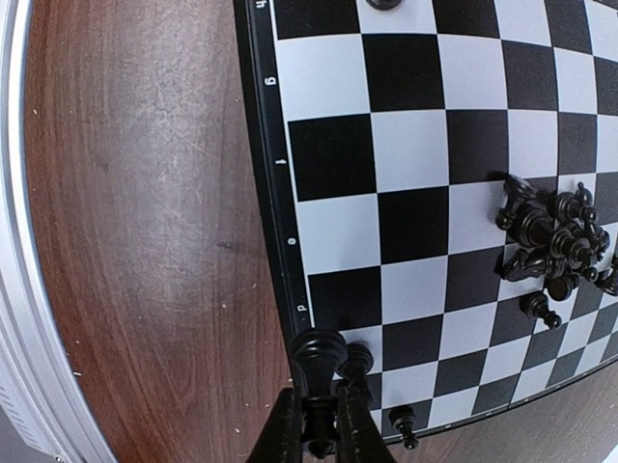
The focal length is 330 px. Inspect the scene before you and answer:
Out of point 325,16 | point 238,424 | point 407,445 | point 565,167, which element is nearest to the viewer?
point 325,16

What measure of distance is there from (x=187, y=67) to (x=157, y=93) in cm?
1.8

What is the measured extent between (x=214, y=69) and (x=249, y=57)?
0.077 ft

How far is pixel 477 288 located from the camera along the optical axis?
14.5 cm

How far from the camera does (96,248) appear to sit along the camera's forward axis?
0.477 feet

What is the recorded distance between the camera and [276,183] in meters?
0.12

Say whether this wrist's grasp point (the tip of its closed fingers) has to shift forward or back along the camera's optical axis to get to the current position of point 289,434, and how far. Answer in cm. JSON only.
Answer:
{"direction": "back", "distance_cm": 2.6}

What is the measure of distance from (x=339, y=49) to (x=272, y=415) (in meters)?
0.12

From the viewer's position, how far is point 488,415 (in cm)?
18.1

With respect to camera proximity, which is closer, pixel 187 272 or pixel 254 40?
pixel 254 40

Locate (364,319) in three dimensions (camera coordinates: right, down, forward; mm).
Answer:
(23, 42, 146)

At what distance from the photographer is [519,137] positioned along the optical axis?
12.3 centimetres

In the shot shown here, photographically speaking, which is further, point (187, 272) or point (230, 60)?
point (187, 272)

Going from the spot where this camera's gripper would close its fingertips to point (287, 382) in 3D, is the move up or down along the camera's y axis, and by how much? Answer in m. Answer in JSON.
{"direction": "down", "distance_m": 0.035}

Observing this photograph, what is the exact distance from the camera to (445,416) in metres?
0.18

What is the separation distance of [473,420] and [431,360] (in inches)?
3.20

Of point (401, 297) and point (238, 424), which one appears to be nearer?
point (401, 297)

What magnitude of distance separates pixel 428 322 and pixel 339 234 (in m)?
0.07

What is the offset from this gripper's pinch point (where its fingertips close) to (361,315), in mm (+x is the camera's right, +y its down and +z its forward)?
(20, -15, 53)

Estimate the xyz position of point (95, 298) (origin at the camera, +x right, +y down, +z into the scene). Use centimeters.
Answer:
(-12.4, 3.9, 15.4)

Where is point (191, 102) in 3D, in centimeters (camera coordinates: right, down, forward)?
(-5.3, -5.4, 12.7)

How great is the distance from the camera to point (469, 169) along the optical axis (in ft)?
0.41

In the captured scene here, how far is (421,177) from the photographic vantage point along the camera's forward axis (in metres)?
0.13

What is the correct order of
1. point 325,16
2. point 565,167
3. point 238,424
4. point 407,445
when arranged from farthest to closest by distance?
point 238,424 → point 407,445 → point 565,167 → point 325,16

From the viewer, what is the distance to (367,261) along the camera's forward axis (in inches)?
5.39

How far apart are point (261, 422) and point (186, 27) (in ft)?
0.75

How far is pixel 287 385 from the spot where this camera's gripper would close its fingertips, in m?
0.10
